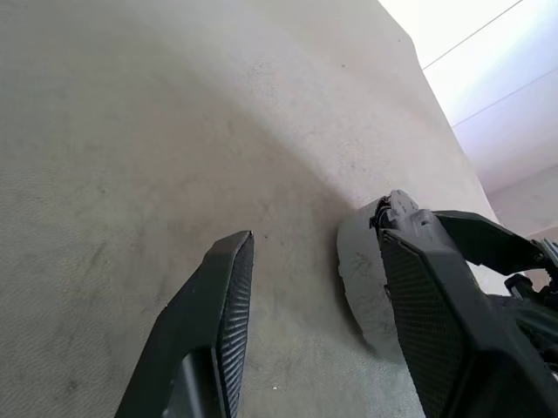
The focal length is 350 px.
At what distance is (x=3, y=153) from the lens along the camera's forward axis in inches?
3.78

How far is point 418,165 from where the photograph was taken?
36.8 cm

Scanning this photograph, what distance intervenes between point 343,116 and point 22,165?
235 millimetres

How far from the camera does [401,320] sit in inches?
3.54

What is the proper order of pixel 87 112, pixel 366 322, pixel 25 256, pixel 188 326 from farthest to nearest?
1. pixel 366 322
2. pixel 87 112
3. pixel 25 256
4. pixel 188 326

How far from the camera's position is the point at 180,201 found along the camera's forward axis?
0.130 meters

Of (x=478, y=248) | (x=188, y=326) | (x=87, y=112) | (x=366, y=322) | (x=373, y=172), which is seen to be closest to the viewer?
(x=188, y=326)

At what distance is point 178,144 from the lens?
5.62 inches

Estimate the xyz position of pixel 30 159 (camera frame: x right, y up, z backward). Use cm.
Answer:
(-7.4, 1.6, -10.0)

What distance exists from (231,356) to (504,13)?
3.716ft

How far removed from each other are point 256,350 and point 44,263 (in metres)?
0.072

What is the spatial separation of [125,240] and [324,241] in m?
0.106

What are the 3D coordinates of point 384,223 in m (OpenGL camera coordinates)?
(0.053, -0.006, -0.173)

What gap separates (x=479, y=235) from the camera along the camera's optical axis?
0.639 ft

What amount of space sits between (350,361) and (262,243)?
0.068 meters

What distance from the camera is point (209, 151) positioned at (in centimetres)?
15.4

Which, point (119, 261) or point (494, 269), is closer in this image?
point (119, 261)

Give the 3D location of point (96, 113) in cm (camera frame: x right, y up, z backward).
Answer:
(-6.6, 3.6, -12.3)

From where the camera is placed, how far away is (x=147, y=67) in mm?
151

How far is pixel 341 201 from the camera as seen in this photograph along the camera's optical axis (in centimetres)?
21.7

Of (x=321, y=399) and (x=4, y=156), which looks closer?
(x=4, y=156)

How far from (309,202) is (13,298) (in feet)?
0.455
